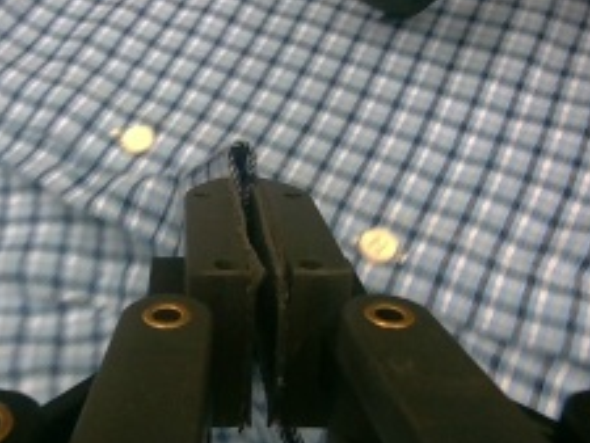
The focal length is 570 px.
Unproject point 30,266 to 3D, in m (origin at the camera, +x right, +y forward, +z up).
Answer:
(-0.076, 0.154, -0.013)

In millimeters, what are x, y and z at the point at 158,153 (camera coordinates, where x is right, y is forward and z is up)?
(-44, 178, 22)

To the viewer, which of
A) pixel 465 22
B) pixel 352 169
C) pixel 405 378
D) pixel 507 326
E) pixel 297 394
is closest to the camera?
pixel 405 378

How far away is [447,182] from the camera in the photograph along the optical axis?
0.581 ft

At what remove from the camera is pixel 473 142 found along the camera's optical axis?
0.601 feet

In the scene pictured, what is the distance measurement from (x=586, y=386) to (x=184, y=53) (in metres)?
0.154

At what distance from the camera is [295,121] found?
185 mm

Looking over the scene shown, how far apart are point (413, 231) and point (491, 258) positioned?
0.022 metres

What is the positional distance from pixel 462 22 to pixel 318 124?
0.062m

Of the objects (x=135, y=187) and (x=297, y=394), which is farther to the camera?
(x=135, y=187)

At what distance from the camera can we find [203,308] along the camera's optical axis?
0.077 meters

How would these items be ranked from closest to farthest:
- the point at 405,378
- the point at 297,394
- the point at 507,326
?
1. the point at 405,378
2. the point at 297,394
3. the point at 507,326

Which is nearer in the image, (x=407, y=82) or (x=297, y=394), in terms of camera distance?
(x=297, y=394)

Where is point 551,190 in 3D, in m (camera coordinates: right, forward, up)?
(0.072, 0.178, 0.009)

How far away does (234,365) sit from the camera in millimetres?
85

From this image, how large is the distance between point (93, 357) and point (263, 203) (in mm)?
75

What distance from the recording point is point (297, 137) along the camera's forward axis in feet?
0.598

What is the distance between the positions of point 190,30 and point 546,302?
0.142 m

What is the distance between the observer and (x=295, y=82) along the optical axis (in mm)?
192

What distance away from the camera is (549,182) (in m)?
0.179

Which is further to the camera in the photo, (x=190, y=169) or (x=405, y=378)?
(x=190, y=169)

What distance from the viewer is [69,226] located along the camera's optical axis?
0.163 m

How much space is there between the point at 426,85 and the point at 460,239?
2.13 inches
